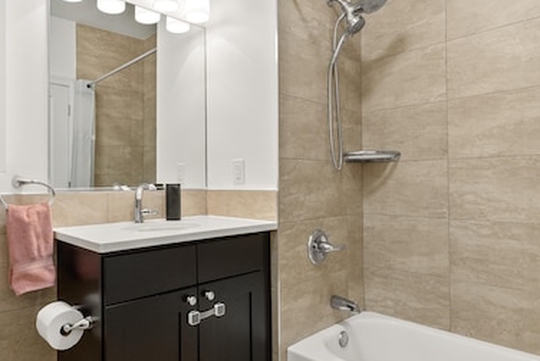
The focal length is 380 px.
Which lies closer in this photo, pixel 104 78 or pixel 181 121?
pixel 104 78

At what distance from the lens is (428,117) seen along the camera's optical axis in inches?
83.6

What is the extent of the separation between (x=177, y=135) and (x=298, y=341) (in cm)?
119

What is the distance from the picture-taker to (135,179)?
1765 millimetres

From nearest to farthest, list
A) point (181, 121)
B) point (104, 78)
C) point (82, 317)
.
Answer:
point (82, 317) < point (104, 78) < point (181, 121)

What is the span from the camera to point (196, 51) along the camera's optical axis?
6.64 feet

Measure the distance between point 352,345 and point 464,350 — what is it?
0.49 meters

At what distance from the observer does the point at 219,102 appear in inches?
77.9

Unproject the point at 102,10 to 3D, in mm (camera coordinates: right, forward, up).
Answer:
(-776, 1619, 786)

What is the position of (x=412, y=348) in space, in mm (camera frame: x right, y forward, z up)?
(693, 2087, -848)

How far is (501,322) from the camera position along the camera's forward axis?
77.0 inches

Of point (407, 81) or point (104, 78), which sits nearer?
point (104, 78)

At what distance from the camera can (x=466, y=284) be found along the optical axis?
2.04 m

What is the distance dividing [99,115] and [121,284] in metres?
0.84

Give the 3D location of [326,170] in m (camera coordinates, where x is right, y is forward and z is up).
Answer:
(0.27, 2.05, 0.05)

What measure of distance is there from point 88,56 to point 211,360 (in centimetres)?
140

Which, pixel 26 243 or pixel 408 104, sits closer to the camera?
pixel 26 243

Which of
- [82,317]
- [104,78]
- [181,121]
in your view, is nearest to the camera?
[82,317]

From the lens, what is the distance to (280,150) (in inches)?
68.8

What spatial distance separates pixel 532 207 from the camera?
1.87 metres

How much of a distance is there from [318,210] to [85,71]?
1.31m

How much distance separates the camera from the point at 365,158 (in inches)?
84.2

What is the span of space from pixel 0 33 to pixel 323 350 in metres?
1.87
